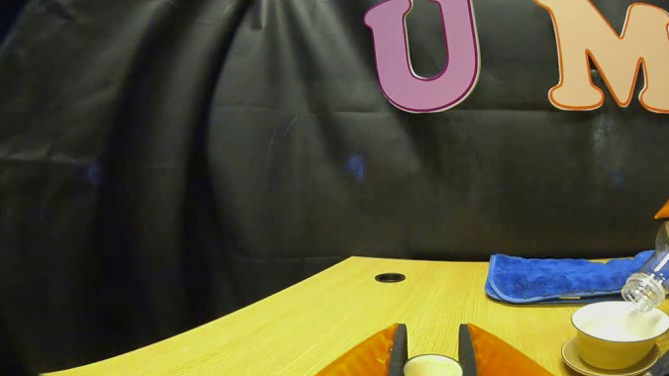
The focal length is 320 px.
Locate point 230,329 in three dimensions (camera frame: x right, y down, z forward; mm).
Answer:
(-134, 179, 323)

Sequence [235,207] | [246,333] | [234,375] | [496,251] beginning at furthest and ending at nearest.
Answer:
[235,207] → [496,251] → [246,333] → [234,375]

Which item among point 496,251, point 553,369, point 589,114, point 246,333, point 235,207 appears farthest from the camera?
point 235,207

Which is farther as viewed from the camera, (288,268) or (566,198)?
(288,268)

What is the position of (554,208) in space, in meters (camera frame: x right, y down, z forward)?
(0.407, 0.044, 0.487)

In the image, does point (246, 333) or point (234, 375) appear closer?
point (234, 375)

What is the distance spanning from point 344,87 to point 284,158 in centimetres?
22.0

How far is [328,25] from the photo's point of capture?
687 mm

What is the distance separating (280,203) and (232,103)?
0.270 metres

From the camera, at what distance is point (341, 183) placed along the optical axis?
0.688 m

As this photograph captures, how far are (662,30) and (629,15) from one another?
87mm

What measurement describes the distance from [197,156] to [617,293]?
76.7cm

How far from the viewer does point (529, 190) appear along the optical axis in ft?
1.670

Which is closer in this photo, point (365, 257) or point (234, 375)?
point (234, 375)

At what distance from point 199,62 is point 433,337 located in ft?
2.352

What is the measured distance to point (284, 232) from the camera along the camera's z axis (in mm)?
698

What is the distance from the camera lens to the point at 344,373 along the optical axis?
0.105m

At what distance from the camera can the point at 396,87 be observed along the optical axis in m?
0.615

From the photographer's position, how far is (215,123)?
25.30 inches

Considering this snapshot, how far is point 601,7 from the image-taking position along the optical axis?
38.1 cm

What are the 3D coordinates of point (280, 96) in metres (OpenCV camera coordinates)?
(-0.134, -0.233, 0.699)

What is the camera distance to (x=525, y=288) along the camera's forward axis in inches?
13.25

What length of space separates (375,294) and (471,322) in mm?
169
